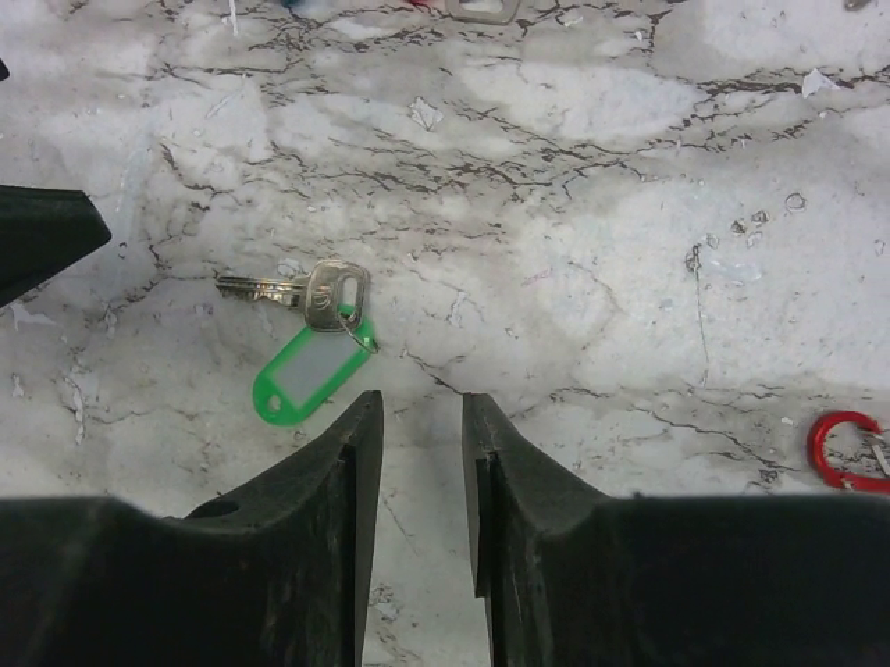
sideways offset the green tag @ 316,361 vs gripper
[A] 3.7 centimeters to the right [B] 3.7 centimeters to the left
B
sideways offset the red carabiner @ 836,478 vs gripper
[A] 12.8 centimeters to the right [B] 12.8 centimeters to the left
A
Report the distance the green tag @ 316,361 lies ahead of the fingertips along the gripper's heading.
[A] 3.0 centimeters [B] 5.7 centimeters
A
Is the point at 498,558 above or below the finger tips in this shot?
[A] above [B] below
B
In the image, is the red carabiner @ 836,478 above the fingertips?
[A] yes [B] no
B
